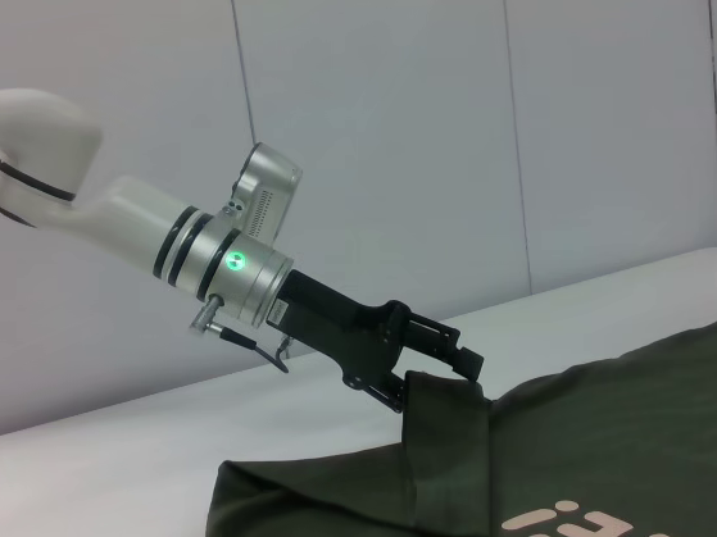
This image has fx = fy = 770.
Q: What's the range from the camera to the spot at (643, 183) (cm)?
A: Somewhere near 121.0 cm.
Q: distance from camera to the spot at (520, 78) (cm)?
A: It's roughly 109.3 cm from the lens.
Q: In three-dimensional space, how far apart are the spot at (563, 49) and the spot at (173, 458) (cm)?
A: I'd say 80.4 cm.
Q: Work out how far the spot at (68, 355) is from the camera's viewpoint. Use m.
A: Somewhere near 0.843 m.
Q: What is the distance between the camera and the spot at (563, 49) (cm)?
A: It's 112.4 cm away.
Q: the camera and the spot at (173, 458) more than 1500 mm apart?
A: nope
